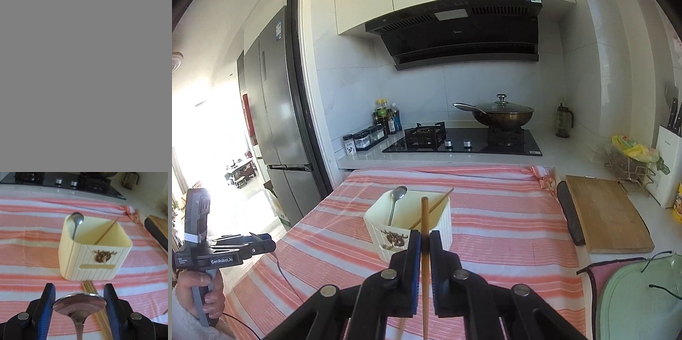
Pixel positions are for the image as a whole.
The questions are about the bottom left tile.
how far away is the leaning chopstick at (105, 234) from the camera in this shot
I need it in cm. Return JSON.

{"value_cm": 43.3}

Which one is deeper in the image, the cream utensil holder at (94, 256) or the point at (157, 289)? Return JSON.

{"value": "point at (157, 289)"}

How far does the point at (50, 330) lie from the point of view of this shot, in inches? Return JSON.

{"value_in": 10.8}

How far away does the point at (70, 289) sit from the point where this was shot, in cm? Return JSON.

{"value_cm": 36.4}

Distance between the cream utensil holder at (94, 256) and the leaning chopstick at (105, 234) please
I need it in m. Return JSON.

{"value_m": 0.121}

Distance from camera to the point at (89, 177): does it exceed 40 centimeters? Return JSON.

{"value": true}

